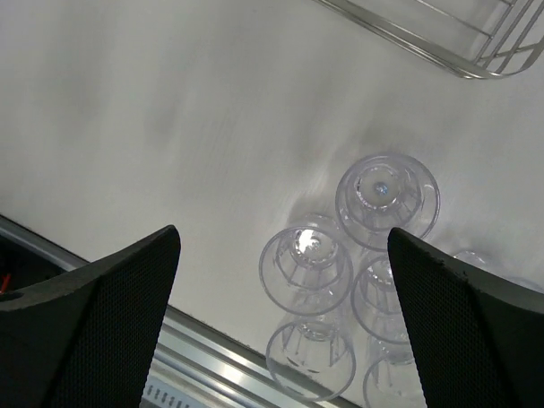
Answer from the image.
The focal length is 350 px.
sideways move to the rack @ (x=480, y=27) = Right: 184mm
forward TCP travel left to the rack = 250mm
